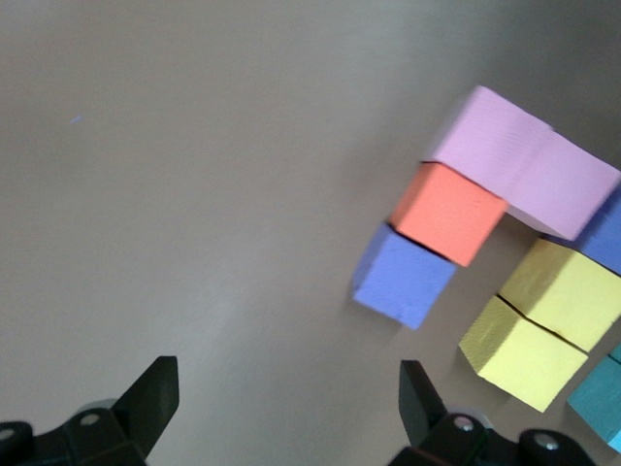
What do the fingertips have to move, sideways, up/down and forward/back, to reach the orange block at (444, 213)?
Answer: Right: 11.1 cm, up: 7.0 cm, forward: 13.0 cm.
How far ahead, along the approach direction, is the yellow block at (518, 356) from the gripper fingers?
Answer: 13.6 cm.
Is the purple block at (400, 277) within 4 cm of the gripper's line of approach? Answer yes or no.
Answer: No.
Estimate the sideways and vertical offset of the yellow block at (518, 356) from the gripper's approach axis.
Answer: Right: 17.7 cm, down: 4.7 cm.
